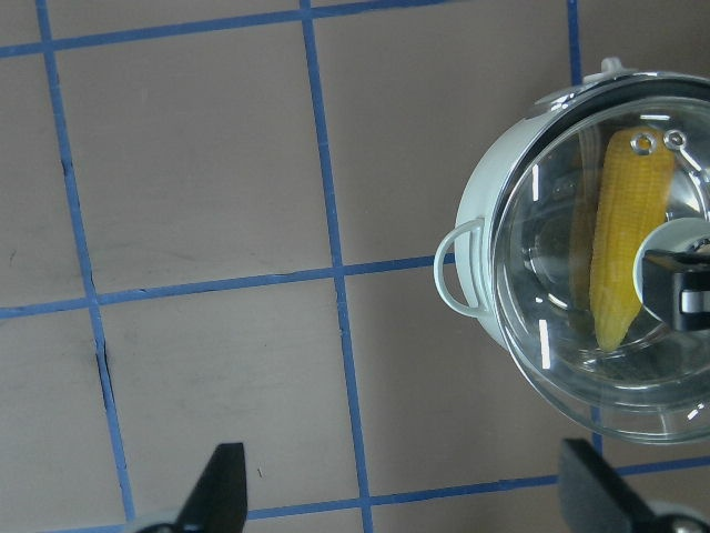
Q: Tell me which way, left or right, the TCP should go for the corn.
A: right
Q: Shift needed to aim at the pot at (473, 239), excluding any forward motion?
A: right by 0.074m and up by 0.055m
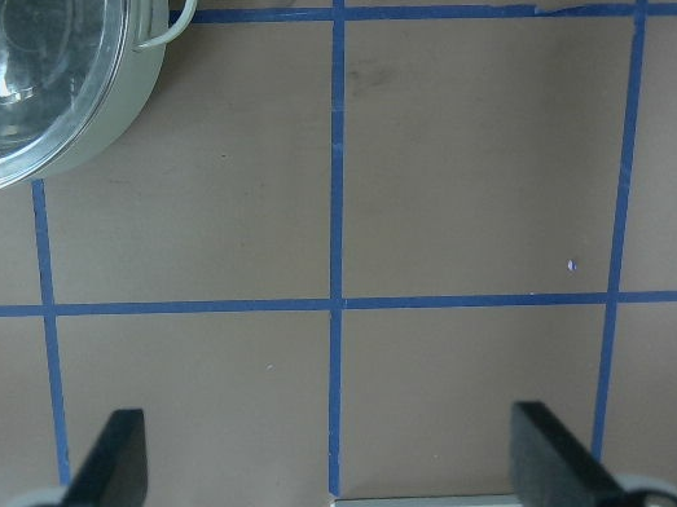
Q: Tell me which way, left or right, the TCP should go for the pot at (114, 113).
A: left
